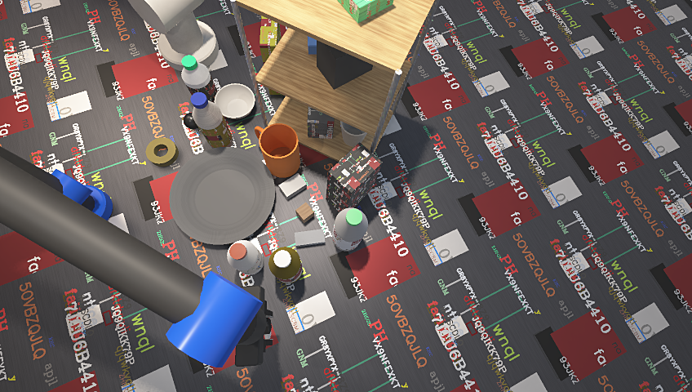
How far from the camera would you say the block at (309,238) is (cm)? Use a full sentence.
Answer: The distance from the camera to the block at (309,238) is 81.2 centimeters.
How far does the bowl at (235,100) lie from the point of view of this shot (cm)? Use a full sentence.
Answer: In camera coordinates, the bowl at (235,100) has a depth of 91.9 centimeters.
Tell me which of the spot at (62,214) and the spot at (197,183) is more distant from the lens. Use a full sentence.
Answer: Between the spot at (62,214) and the spot at (197,183), the one lying at greater depth is the spot at (197,183).
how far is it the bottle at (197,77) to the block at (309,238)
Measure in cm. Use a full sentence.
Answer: The direct distance between the bottle at (197,77) and the block at (309,238) works out to 43.6 centimeters.
